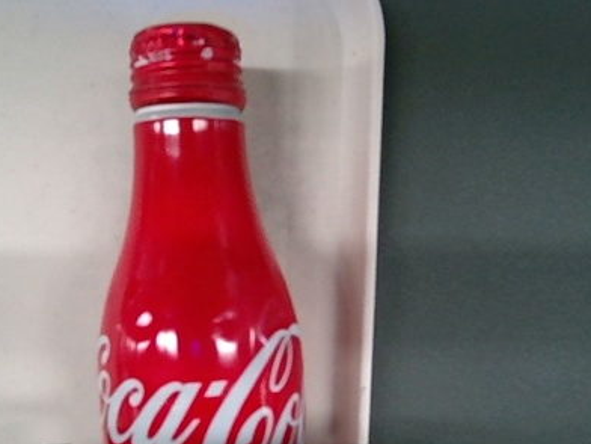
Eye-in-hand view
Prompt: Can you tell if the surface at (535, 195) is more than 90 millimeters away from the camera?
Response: Yes

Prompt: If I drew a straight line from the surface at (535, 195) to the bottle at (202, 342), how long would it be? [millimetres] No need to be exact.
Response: 118 millimeters

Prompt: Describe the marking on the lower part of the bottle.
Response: white cursive lettering

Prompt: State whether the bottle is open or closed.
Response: closed

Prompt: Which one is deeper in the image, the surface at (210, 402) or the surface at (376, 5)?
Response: The surface at (376, 5)

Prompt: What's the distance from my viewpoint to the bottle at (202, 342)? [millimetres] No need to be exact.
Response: 123 millimeters

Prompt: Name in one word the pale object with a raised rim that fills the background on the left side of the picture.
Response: tray

